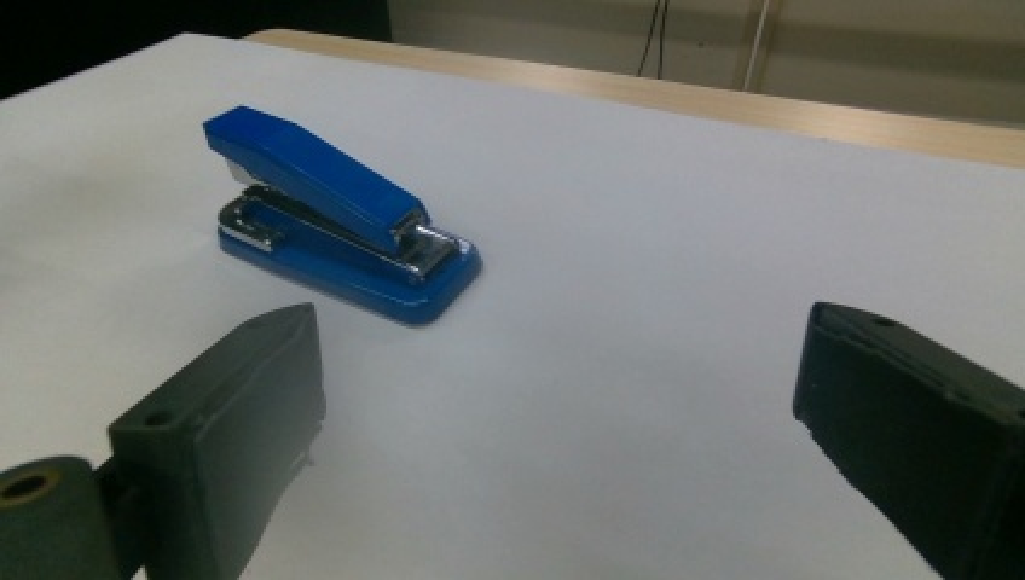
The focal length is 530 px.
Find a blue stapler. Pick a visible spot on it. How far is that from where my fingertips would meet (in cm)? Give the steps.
Where the fingertips would meet: at (553, 319), depth ≈ 11.2 cm
Blue stapler: at (325, 223), depth ≈ 23.3 cm
Ahead = object depth - fingertip depth = 23.3 - 11.2 = 12.1 cm
Right of the fingertips ≈ -9.2 cm
Down from the fingertips ≈ -3.6 cm
Total distance = √(ahead² + right² + down²) = √(12.1² + (-9.2)² + (-3.6)²) = 15.6 cm
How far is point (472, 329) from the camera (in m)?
0.212
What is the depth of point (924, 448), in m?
0.069
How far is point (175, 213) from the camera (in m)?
0.288
